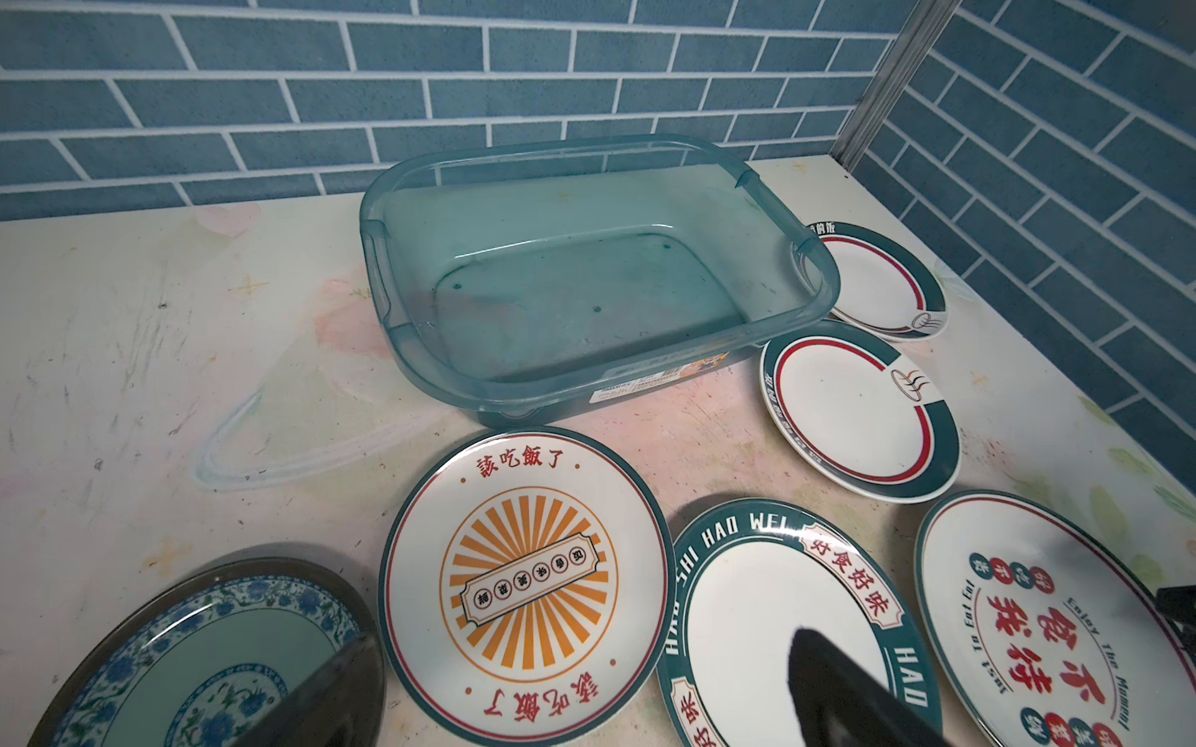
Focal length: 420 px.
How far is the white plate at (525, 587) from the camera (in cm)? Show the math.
True span ≈ 18.0 cm
Edges: (379, 586), (674, 586)
Span in pixels = 674 - 379 = 295 px
Depth = focal length * true span / span in pixels = 420 * 18.0 / 295 = 25.6 cm
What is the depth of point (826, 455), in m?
0.36
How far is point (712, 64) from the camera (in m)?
0.51
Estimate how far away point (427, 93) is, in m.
0.43
